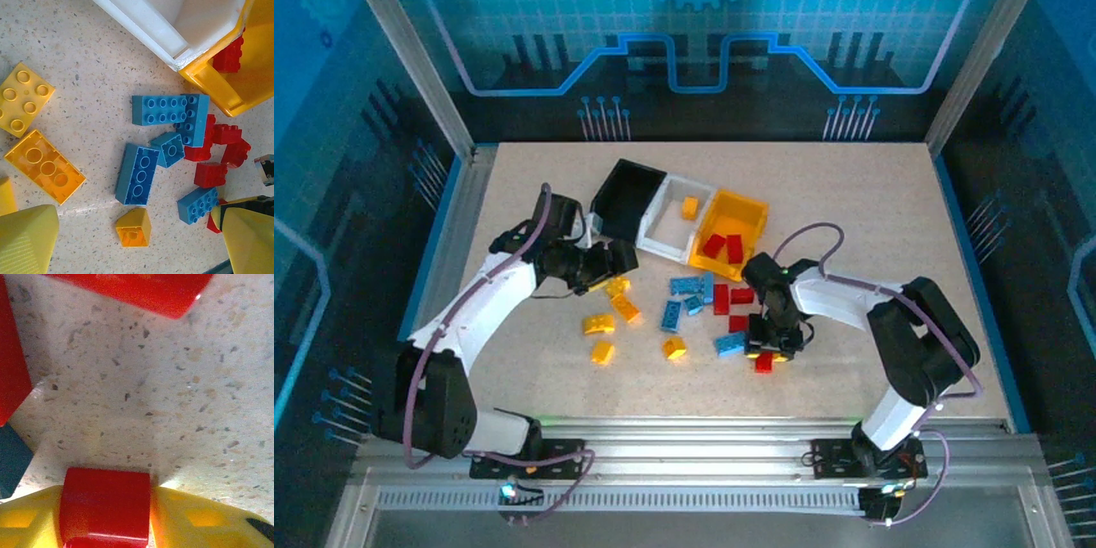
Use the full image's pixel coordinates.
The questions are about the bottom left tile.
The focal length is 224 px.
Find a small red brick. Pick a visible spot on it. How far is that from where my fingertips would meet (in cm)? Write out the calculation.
Where the fingertips would meet: pixel (108, 496), depth ≈ 9.3 cm
Small red brick: pixel (104, 505), depth ≈ 7.6 cm
Forward = object depth - fingertip depth = 7.6 - 9.3 = -1.7 cm
Right of the fingertips ≈ -0.2 cm
Down from the fingertips ≈ -0.3 cm
Distance = √(forward² + right² + down²) = √((-1.7)² + (-0.2)² + (-0.3)²) = 1.7 cm
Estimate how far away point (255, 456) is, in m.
0.072
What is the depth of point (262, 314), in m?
0.050
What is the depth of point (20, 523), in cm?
7.2
